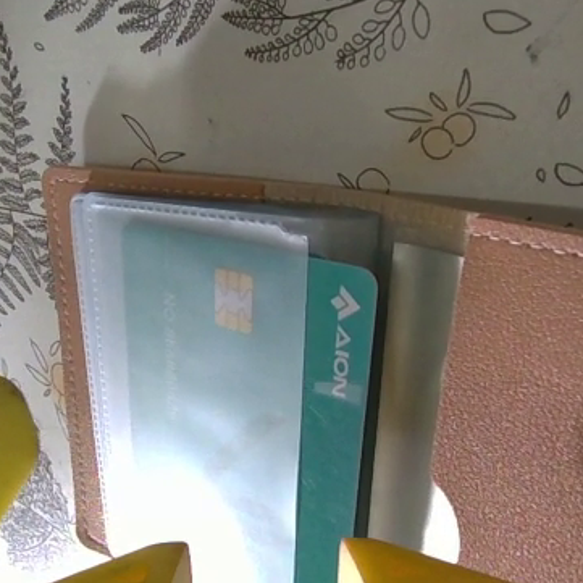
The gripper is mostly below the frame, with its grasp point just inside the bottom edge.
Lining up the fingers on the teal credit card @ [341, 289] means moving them 12 millimeters to the right and 35 millimeters up.
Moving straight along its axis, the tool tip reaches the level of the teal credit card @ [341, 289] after 24 millimeters.
